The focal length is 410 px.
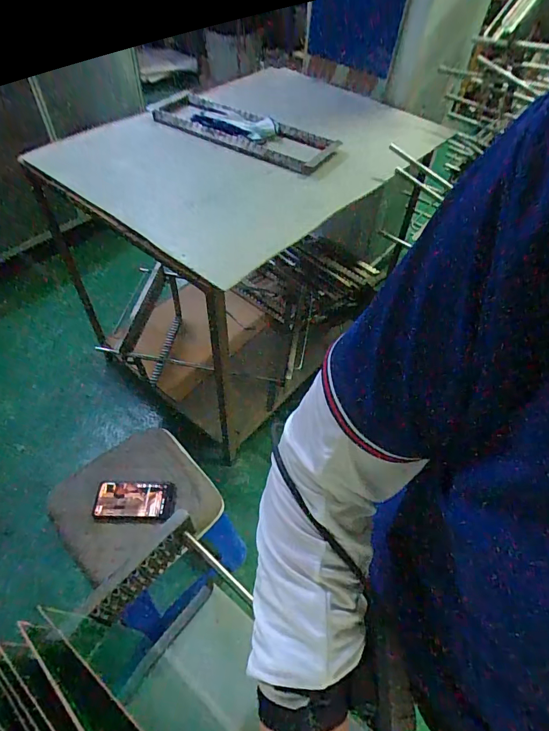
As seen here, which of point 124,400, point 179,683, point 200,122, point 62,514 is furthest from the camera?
point 124,400

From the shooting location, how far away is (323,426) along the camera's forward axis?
0.914 feet

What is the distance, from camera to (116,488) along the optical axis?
2.995ft

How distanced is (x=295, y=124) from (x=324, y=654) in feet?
4.631

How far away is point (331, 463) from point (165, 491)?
71.9 centimetres

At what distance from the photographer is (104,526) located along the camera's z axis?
33.70 inches

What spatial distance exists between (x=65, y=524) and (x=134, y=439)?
232 mm

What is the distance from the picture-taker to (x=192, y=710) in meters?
0.625

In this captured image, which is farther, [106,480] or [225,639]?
[106,480]

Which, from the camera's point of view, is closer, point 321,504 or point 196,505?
point 321,504

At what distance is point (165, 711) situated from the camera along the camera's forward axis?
2.050 ft

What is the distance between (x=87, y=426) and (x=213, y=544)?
28.72 inches

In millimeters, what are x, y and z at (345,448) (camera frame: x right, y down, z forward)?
(48, 56, 276)

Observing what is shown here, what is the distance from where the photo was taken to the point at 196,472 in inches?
37.54

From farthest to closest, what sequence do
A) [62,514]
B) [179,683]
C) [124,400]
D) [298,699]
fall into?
1. [124,400]
2. [62,514]
3. [179,683]
4. [298,699]

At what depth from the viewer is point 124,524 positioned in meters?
0.862

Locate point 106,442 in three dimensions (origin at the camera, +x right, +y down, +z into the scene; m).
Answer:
(-0.633, 0.291, 1.544)

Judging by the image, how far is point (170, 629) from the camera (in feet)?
2.266

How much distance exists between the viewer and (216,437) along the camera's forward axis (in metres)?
1.482

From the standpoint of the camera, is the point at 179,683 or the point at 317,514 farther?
the point at 179,683

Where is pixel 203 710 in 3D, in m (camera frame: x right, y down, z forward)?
(-0.108, 0.527, 0.625)

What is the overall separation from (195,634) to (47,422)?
3.708 feet

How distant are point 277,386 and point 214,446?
12.49 inches
